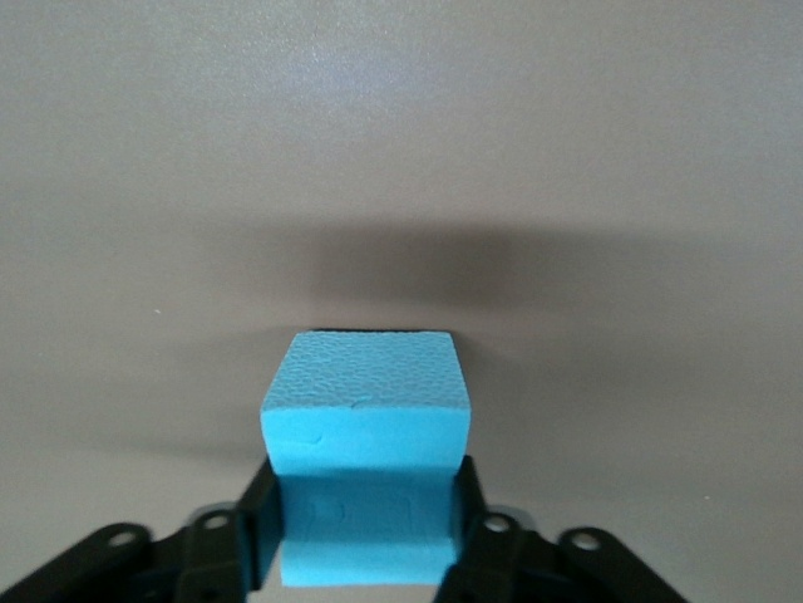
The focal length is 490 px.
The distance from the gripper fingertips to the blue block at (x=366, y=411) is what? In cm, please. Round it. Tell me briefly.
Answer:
4 cm.
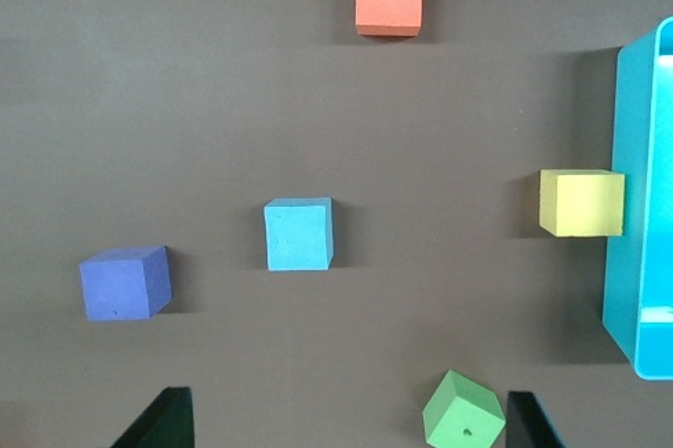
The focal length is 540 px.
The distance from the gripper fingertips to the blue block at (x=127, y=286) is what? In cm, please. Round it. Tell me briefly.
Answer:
43 cm.
